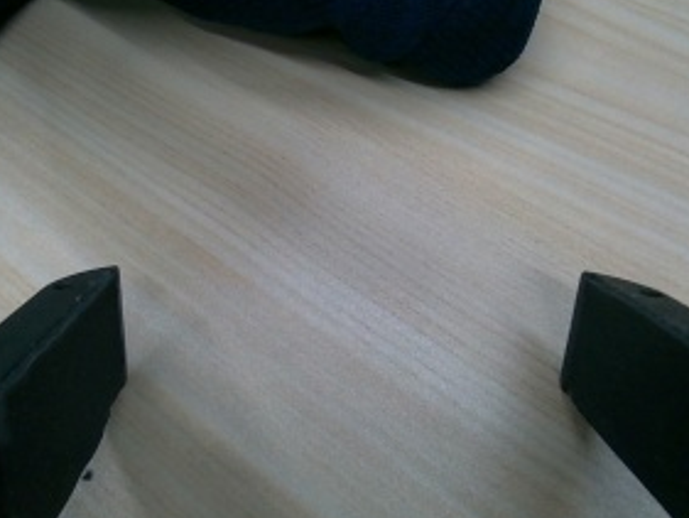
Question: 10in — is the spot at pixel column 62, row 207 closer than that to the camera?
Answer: yep

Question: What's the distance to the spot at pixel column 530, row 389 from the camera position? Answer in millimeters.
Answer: approximately 107mm

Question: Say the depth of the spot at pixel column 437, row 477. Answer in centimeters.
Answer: approximately 9.8cm

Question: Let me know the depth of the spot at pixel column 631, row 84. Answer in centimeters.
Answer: approximately 14.7cm

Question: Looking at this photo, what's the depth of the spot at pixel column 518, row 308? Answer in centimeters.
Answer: approximately 11.5cm

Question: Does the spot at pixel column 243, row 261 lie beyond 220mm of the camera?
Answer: nope

